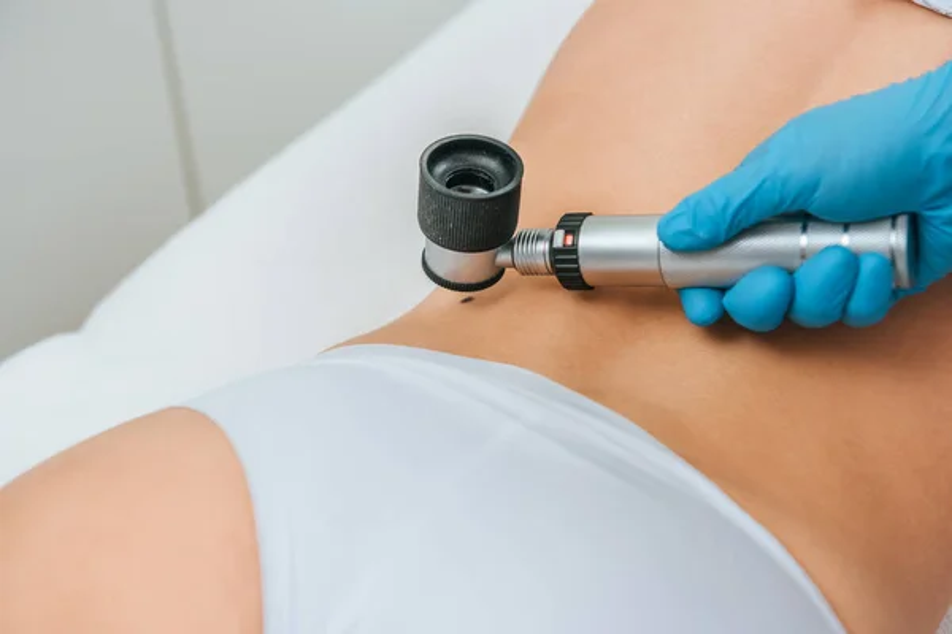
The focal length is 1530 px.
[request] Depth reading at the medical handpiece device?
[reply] Approx. 0.598 meters.
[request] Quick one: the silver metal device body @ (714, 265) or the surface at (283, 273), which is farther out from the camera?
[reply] The surface at (283, 273).
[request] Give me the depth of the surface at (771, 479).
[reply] Approx. 0.561 meters.
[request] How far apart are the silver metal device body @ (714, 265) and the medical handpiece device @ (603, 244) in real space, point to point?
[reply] Approx. 0.045 meters.
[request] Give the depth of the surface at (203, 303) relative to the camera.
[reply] Approx. 0.725 meters.
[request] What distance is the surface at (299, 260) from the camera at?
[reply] Approx. 0.747 meters.
